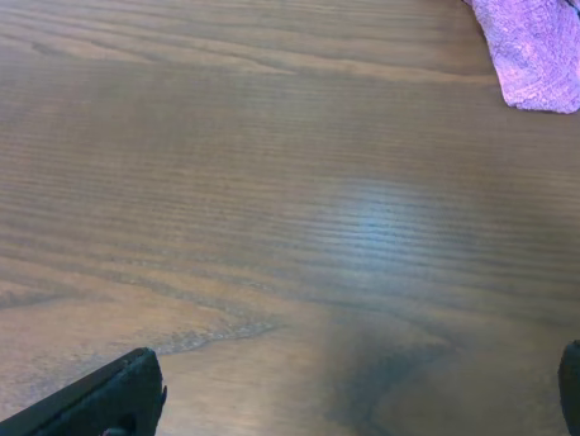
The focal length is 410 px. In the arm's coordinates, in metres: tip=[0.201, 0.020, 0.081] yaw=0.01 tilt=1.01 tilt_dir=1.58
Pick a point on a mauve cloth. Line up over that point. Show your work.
Mauve cloth: at (533, 27)
Going straight down, the gripper lands at: (351, 431)
Offset right in the picture ≈ 0.115 m
Offset up in the picture ≈ 0.229 m
Picture right, in the arm's axes = (cos(yaw), sin(yaw)) = (cos(0.01), sin(0.01)) = (1.000, 0.010)
Picture up, in the arm's axes = (-sin(yaw), cos(yaw)) = (-0.010, 1.000)
Move = offset right · picture right + offset up · picture up = 0.115 · (1.000, 0.010) + 0.229 · (-0.010, 1.000) = (0.113, 0.230) m
Target = tip + move = (0.201, 0.020) + (0.113, 0.230) = (0.314, 0.250) m
Length of the move = √(0.113² + 0.230²) = 0.256 m
Lined up before the move (within 0.02 m)? 0.256 ≥ 0.02, so no
